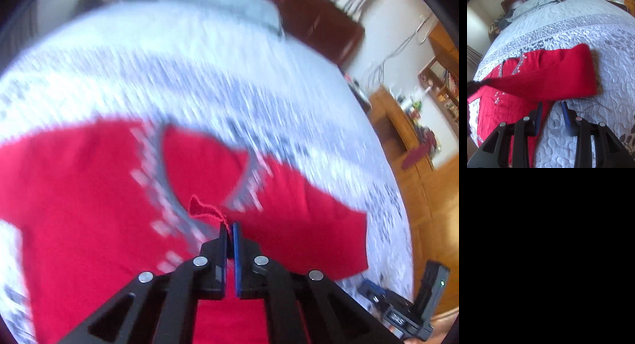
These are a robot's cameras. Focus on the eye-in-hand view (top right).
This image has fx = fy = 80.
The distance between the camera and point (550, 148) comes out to 0.13 m.
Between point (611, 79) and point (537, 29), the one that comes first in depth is point (611, 79).
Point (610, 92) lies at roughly 0.13 m from the camera.
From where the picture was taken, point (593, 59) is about 0.17 m away.
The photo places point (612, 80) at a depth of 0.13 m.
